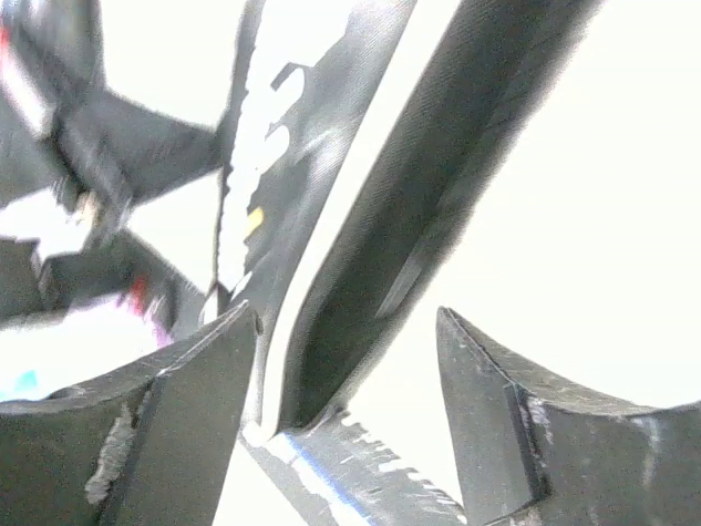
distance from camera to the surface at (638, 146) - 13 centimeters
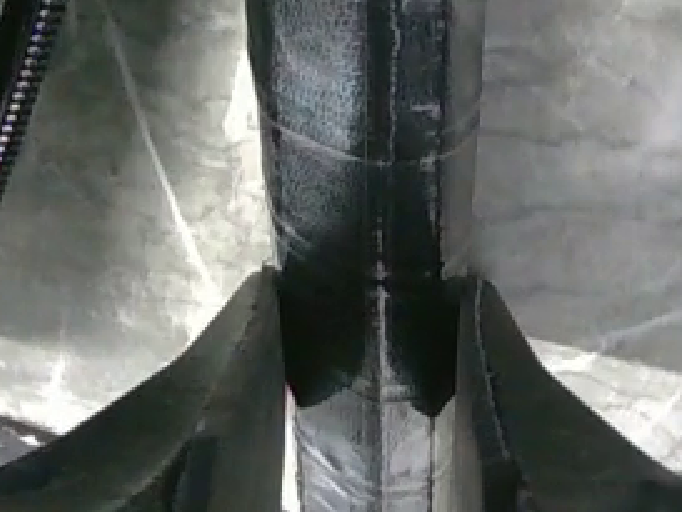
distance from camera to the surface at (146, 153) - 16 centimeters
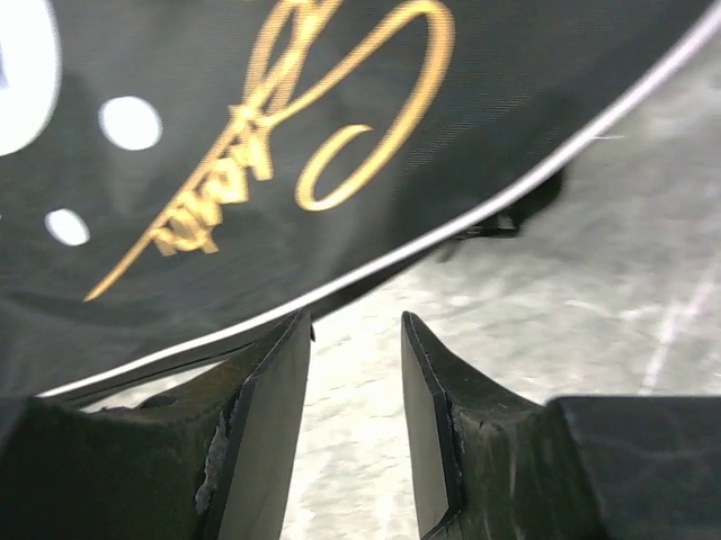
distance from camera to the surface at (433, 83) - 13 centimeters
